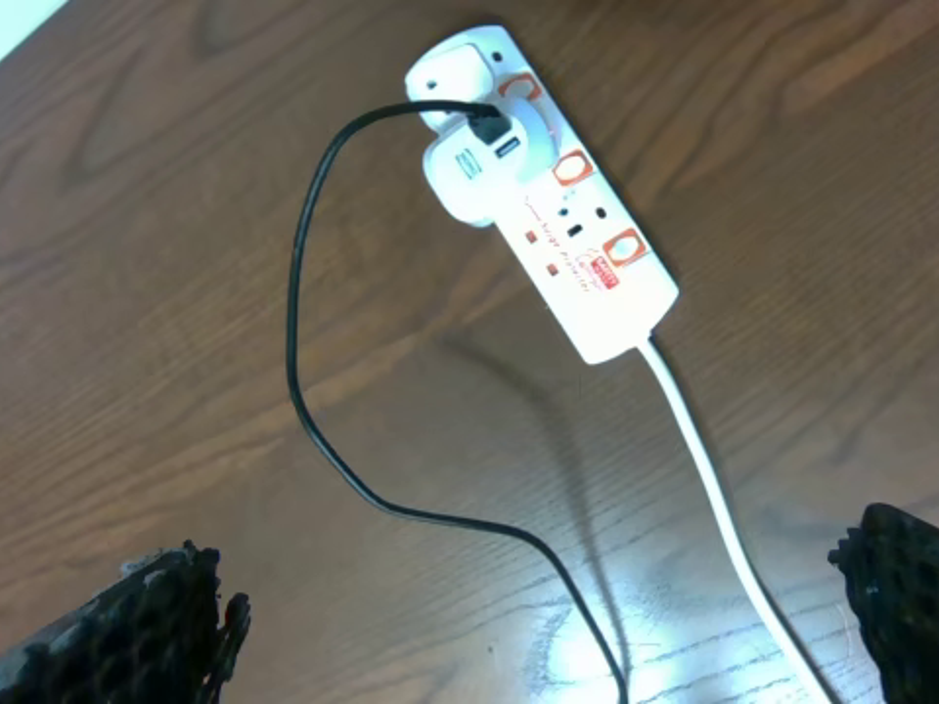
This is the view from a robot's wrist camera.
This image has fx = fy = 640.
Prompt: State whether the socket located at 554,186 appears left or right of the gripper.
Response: I'd say right.

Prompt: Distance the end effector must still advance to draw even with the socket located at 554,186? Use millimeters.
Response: Looks like 292 mm.

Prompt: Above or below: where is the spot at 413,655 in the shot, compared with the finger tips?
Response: In the shot, the spot at 413,655 is below the finger tips.

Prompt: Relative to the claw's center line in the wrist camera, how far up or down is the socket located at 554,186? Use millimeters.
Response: Looks like 6 mm up.

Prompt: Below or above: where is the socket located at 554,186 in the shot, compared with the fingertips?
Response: The socket located at 554,186 appears above the fingertips in the shot.

